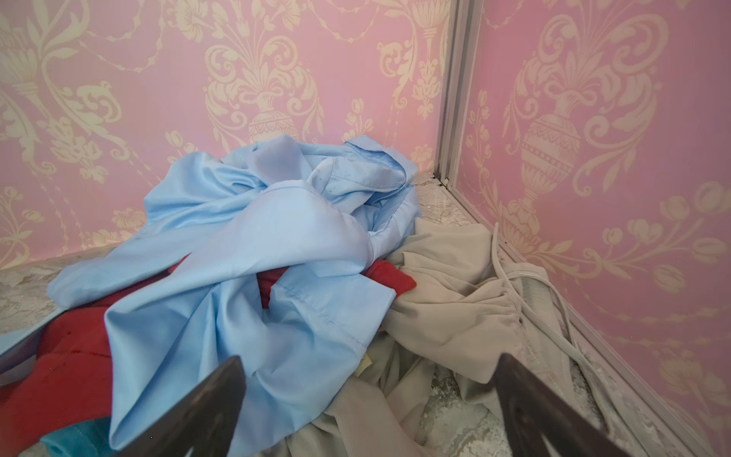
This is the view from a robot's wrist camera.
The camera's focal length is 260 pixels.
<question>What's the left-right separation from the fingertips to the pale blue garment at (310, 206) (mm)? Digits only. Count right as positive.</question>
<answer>-46</answer>
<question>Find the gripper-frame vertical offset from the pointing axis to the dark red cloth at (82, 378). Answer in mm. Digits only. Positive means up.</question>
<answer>-71</answer>
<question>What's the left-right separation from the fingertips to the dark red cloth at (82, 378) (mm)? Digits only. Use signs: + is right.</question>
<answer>-182</answer>
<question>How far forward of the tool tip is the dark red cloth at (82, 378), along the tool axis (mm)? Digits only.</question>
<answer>45</answer>
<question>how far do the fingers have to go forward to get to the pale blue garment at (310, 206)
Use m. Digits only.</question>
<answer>0.14</answer>
